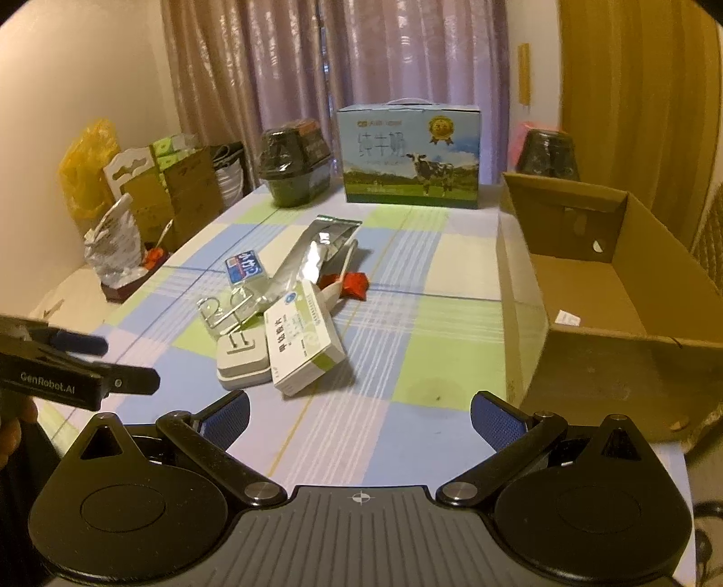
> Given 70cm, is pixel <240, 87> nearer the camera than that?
no
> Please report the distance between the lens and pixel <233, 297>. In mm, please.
400mm
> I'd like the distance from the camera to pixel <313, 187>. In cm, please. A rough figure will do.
68cm
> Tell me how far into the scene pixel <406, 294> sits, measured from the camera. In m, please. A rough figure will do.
0.42m
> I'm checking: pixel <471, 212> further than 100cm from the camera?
no
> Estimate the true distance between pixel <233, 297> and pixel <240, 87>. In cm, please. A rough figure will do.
146cm
